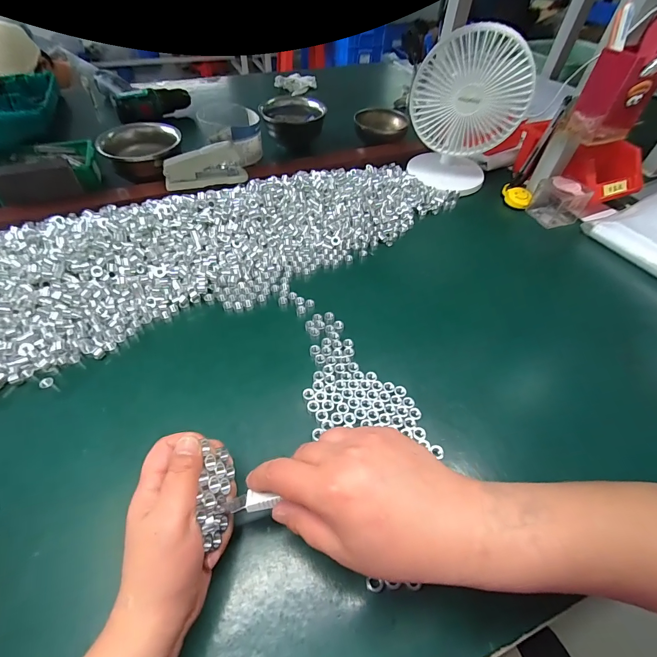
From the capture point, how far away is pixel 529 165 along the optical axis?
1.973 ft

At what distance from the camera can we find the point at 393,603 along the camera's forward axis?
251 mm

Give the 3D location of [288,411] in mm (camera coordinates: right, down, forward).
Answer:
(-39, 81, 342)

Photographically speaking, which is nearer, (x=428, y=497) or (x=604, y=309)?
(x=428, y=497)

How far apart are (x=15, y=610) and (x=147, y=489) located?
0.134 metres

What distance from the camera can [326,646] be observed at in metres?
0.235

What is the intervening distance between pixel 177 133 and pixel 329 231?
1.086 ft

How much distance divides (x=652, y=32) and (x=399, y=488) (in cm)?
64.5

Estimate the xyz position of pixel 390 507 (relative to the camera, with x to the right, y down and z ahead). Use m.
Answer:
(0.033, 0.094, 0.184)

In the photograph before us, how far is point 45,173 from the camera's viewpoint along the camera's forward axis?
503mm

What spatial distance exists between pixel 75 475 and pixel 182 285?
224mm

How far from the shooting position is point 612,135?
1.632 ft

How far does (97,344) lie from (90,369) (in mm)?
28

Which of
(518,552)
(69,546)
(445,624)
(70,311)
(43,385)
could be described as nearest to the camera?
(518,552)

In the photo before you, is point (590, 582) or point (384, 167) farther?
point (384, 167)

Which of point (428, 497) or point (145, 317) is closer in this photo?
point (428, 497)

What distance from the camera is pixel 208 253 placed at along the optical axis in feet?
1.486

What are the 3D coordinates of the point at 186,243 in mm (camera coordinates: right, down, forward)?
(-183, -110, 451)

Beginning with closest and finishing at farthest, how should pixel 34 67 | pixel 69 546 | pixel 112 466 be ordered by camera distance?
pixel 69 546 < pixel 112 466 < pixel 34 67

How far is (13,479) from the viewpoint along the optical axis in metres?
0.297

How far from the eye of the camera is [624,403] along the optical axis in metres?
0.496

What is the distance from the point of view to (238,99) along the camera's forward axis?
93.7 centimetres

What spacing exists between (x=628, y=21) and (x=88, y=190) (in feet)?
2.522
